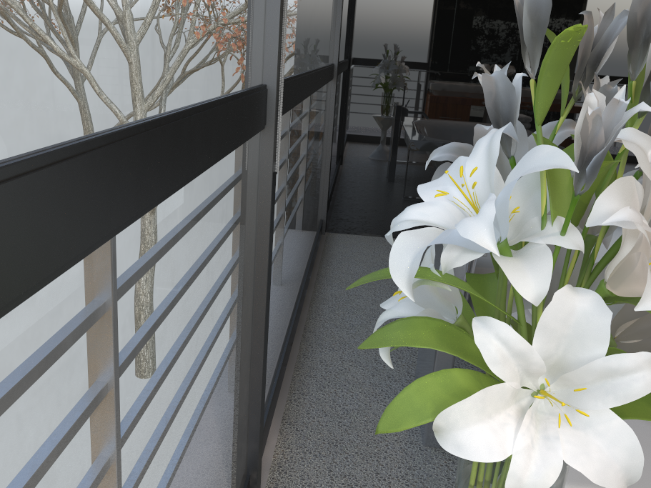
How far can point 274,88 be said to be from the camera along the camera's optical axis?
53.0 inches

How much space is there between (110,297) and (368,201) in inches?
68.8

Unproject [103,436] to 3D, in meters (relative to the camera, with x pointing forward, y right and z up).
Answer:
(2.96, -1.04, -0.90)

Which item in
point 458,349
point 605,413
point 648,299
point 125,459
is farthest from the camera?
point 125,459

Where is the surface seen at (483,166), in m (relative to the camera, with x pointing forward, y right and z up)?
(0.69, 0.17, 0.08)

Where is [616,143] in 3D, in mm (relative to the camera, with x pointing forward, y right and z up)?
(3911, 1785, 619)

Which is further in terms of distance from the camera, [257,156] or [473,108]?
[473,108]

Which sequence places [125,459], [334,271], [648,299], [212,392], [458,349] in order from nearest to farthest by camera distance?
1. [648,299]
2. [458,349]
3. [125,459]
4. [212,392]
5. [334,271]

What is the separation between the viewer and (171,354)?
9.06 feet

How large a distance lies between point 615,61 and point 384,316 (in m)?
3.54

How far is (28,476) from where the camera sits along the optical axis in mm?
3071

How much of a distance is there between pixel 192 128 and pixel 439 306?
1.25ft

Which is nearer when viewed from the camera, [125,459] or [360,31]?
[125,459]

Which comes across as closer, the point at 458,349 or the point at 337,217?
the point at 458,349

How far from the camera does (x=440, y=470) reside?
188cm

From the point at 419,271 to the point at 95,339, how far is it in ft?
9.50

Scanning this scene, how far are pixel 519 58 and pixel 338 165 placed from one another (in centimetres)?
126

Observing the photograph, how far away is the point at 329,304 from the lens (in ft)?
9.94

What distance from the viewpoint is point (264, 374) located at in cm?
157

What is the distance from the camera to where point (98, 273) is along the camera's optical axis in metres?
3.21

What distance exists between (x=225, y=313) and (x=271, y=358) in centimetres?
27

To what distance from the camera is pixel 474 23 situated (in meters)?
3.77

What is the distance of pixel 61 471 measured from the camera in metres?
1.67
